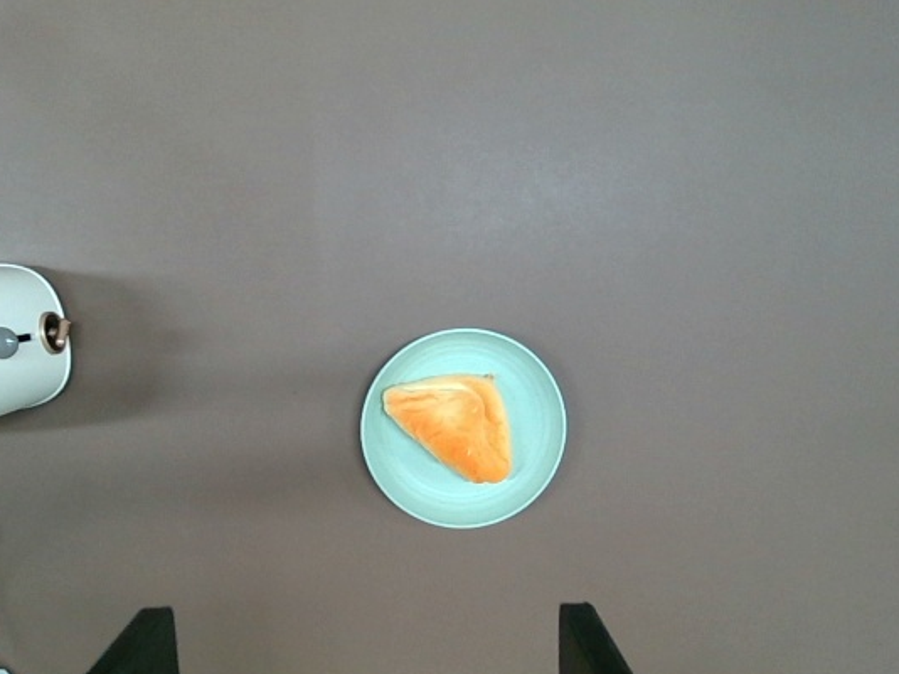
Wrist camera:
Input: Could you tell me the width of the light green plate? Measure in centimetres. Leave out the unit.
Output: 20.1
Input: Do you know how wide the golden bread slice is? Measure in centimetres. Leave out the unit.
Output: 9.8
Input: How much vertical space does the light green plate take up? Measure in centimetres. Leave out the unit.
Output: 1.9
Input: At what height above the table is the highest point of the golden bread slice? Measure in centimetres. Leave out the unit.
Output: 4.0
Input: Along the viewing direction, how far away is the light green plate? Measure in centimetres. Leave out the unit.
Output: 64.9
